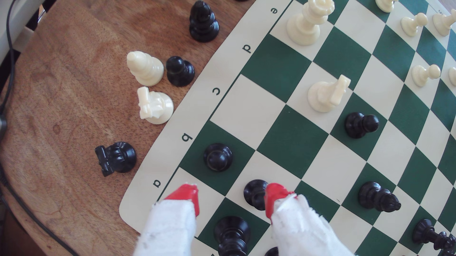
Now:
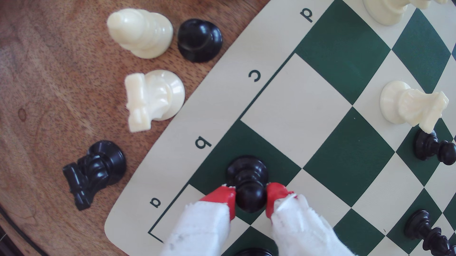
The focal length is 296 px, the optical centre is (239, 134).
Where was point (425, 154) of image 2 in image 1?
[358, 133]
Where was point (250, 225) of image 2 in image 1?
[225, 196]
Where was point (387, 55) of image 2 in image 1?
[309, 66]
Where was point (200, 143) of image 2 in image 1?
[185, 138]
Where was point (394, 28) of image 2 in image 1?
[313, 46]
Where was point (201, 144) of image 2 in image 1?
[186, 138]
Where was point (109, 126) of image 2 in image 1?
[124, 132]
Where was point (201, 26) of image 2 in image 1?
[179, 60]
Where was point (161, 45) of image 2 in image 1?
[156, 77]
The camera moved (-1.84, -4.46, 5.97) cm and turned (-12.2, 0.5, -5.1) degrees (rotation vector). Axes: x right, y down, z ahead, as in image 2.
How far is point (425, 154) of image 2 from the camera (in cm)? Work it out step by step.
Same point in image 1: (358, 133)
Lens distortion: too large to triangulate
Depth by eye ≈ 12.3 cm
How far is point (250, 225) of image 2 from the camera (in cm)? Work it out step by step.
Same point in image 1: (225, 196)
Lens distortion: too large to triangulate
Depth by eye ≈ 13.5 cm
